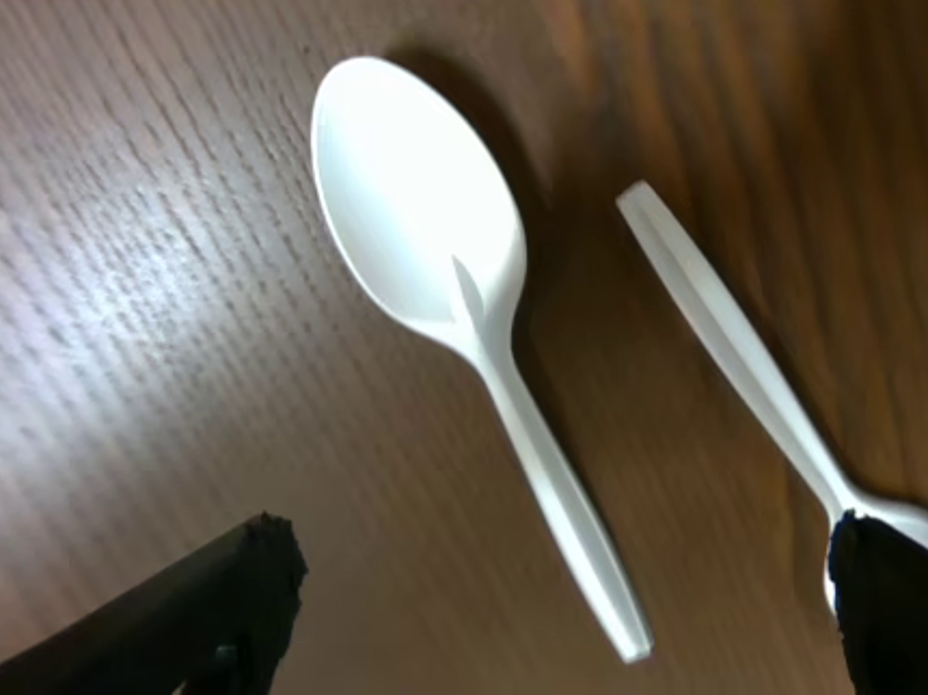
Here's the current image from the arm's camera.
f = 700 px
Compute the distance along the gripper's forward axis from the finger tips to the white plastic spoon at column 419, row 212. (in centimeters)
7.0 cm forward.
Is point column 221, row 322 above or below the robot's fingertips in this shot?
Point column 221, row 322 appears above the robot's fingertips in the shot.
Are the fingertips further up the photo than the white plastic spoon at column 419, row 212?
No.
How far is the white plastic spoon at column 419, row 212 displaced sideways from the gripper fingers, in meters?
That's 0.028 m to the left.
